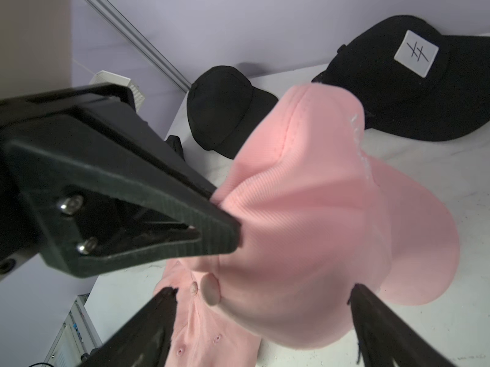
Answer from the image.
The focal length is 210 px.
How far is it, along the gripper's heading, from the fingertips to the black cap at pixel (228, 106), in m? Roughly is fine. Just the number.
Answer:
0.42
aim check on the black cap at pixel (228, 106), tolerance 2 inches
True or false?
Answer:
False
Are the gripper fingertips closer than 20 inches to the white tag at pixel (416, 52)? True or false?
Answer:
True
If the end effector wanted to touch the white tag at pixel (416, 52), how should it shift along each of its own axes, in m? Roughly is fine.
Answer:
0.21 to the right; 0.11 up; 0.27 forward
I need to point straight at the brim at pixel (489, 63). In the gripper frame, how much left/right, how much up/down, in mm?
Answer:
288 to the right; 95 up
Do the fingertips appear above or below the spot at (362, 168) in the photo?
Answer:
Below
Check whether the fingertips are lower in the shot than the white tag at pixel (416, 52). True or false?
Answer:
True
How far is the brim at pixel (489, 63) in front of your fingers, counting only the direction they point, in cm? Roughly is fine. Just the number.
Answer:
23
